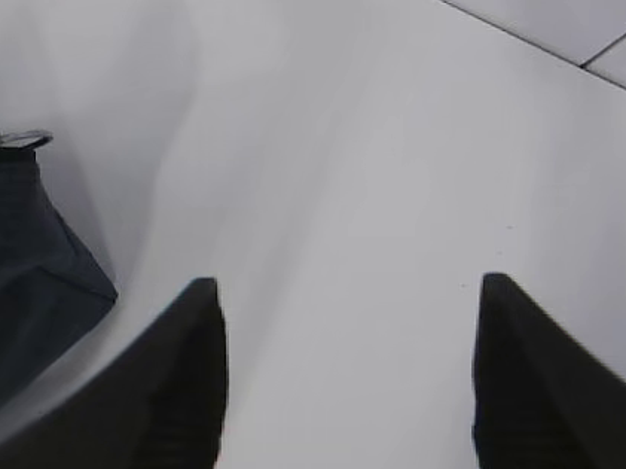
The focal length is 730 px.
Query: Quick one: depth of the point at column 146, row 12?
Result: approximately 42.8 centimetres
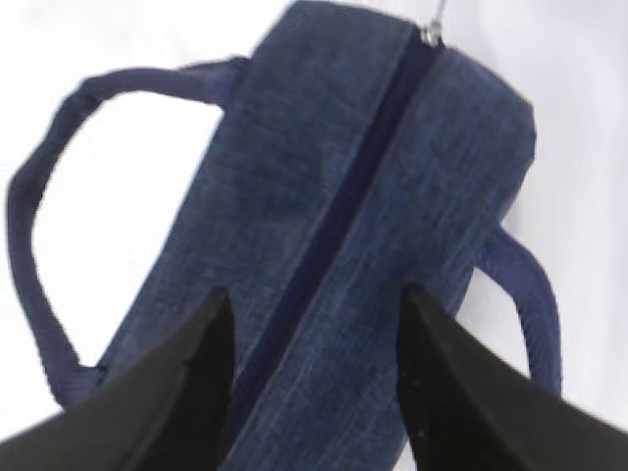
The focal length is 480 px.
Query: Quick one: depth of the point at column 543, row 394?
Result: approximately 7.4 centimetres
